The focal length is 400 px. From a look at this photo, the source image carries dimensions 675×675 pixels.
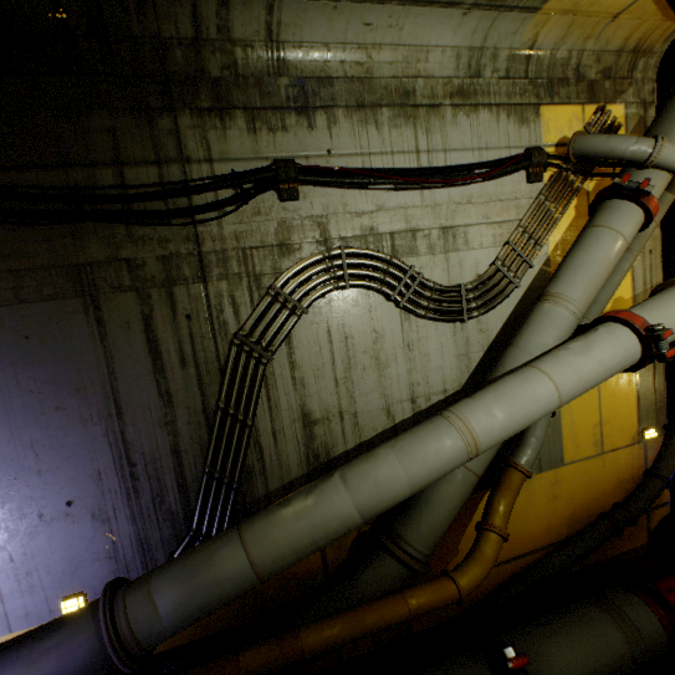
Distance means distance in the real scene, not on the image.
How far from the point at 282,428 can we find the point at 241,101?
3.24m

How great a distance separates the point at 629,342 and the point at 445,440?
2123 millimetres

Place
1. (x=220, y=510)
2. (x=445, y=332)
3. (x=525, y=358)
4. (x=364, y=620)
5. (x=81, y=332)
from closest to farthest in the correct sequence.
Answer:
1. (x=364, y=620)
2. (x=81, y=332)
3. (x=220, y=510)
4. (x=525, y=358)
5. (x=445, y=332)

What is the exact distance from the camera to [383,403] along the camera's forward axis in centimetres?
447

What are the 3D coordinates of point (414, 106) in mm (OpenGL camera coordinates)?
(817, 2468, -4475)

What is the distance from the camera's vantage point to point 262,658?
10.0ft

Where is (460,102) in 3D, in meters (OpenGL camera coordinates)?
(1.36, 2.59, -4.65)

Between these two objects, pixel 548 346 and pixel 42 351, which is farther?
pixel 548 346

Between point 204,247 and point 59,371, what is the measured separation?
1728 millimetres

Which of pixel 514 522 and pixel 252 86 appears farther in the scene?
pixel 514 522

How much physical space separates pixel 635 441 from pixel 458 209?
4196 millimetres

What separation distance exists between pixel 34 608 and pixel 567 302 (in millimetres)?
6036

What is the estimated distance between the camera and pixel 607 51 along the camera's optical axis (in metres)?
5.12

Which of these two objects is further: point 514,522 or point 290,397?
point 514,522

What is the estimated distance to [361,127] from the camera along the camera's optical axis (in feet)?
14.1

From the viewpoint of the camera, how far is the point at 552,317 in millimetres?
4288

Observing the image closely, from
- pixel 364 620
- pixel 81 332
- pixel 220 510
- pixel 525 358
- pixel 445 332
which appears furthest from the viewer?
pixel 445 332

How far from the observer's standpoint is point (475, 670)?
376 centimetres

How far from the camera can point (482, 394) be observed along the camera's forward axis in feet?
12.0

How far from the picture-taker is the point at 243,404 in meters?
3.91

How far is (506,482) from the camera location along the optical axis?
4179 millimetres

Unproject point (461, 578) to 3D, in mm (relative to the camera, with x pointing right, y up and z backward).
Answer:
(1163, -2279, -3657)

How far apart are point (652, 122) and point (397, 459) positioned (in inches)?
199
